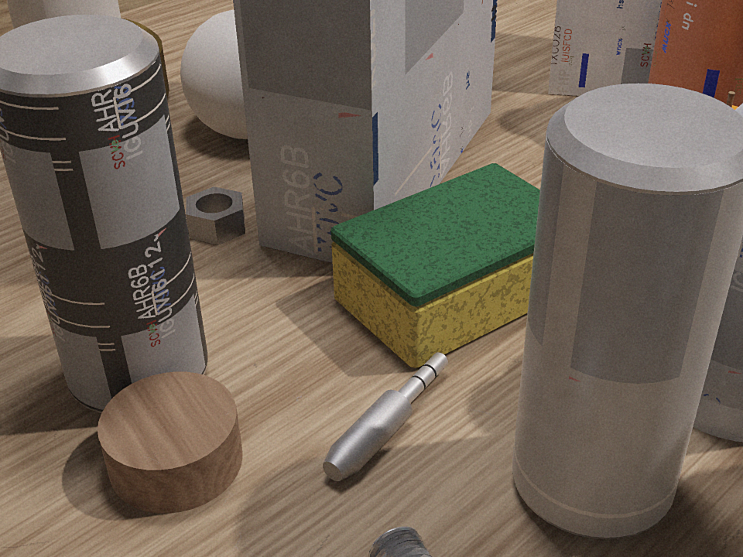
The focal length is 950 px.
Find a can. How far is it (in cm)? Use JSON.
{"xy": [101, 200], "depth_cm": 28.9}
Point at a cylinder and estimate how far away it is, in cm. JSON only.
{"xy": [171, 442], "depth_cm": 30.8}
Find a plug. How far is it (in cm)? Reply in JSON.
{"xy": [378, 423], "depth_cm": 32.6}
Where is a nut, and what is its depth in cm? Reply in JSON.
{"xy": [215, 215], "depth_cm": 43.0}
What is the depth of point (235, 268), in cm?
42.0
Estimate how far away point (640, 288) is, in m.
0.237
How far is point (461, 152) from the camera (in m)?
0.497
